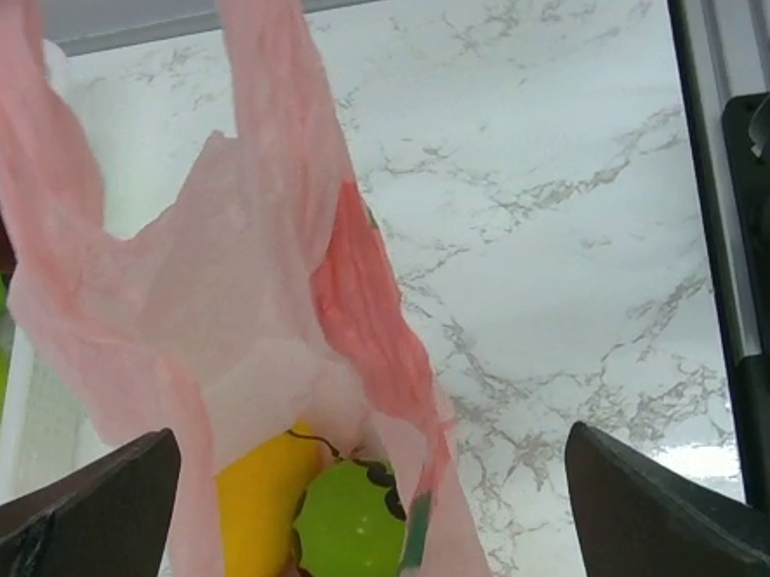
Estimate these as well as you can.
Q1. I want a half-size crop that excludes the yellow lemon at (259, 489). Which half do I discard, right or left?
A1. Left

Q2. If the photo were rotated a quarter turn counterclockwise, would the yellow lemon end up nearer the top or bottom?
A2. Bottom

